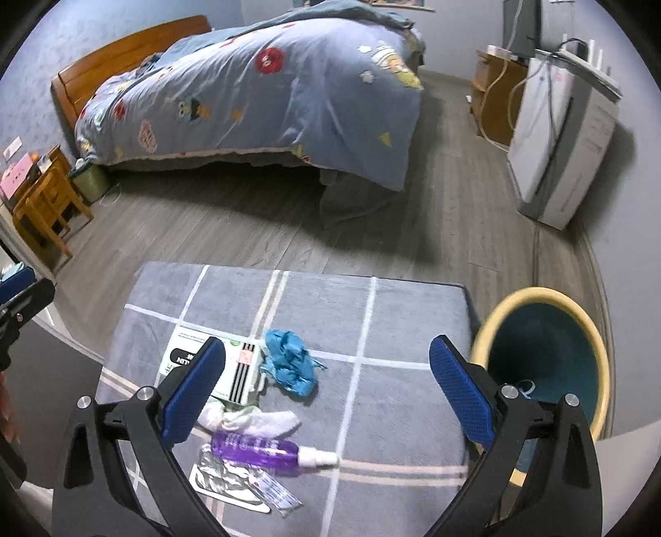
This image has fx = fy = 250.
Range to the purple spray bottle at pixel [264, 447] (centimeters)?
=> About 19.6 cm.
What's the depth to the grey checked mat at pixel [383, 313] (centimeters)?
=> That's 29.6 cm.
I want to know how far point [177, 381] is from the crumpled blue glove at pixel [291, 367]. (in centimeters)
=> Around 18.4 cm.
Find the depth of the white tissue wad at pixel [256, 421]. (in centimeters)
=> Maybe 22.4 cm.
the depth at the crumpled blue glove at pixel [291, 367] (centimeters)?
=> It's roughly 24.4 cm from the lens.
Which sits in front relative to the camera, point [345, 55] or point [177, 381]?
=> Point [177, 381] is closer.
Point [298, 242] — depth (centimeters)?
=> Its depth is about 68.3 cm.
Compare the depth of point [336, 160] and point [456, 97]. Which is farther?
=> The more distant is point [456, 97].
